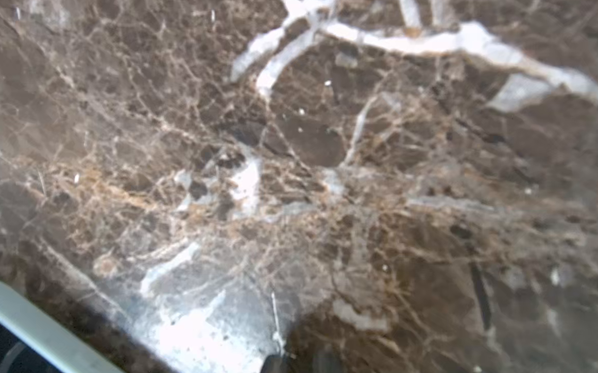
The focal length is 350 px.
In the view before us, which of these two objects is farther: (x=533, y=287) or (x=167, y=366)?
(x=167, y=366)

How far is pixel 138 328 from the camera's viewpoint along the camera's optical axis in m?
0.109

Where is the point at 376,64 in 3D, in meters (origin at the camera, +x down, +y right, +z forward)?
(-0.031, 0.021, 0.091)

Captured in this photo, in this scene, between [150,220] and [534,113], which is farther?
[150,220]

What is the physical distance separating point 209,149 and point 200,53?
1.05 inches

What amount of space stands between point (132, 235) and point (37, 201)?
0.119 ft

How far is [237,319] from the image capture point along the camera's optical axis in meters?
0.102

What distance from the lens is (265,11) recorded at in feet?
0.315

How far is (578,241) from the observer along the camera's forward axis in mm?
84

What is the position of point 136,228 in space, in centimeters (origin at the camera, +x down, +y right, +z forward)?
(1.2, -5.0, 10.7)

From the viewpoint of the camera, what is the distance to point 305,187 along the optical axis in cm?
9.7

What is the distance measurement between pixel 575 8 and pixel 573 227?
0.163 ft

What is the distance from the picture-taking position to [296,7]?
9.4cm

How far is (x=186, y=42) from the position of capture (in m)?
0.101

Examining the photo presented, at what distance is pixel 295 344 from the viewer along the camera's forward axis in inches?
3.91

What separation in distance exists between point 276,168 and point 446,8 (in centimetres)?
5.9

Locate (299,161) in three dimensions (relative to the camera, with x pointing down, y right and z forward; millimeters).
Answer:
(-7, 0, 96)

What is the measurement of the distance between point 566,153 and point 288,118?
0.070m

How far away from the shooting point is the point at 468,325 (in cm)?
9.0

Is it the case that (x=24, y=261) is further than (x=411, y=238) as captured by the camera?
Yes

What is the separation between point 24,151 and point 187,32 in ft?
0.221
